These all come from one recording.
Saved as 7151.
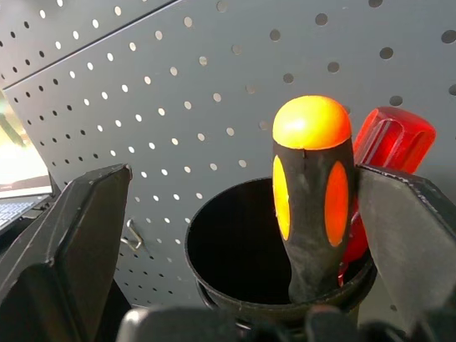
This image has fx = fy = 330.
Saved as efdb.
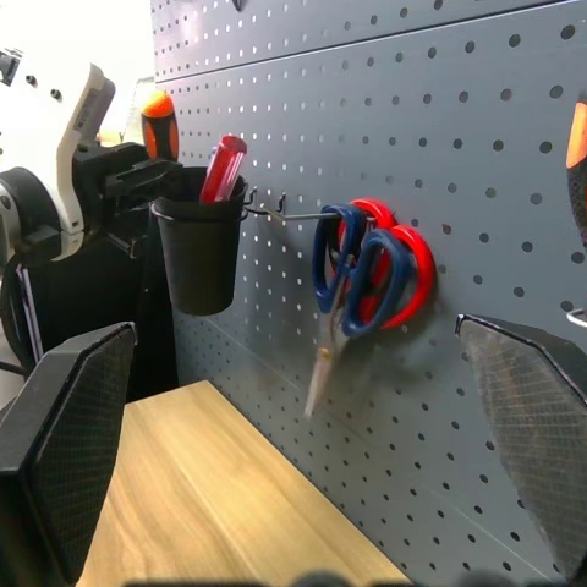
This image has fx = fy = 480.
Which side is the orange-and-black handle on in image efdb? left
